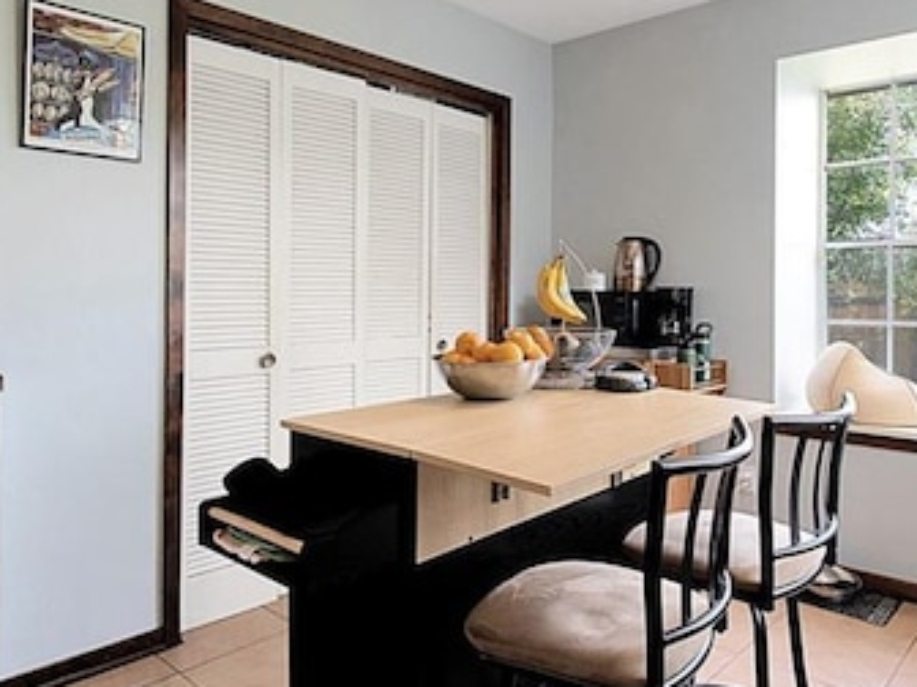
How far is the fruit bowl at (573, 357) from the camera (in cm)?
212.9
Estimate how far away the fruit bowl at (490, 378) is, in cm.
180.4
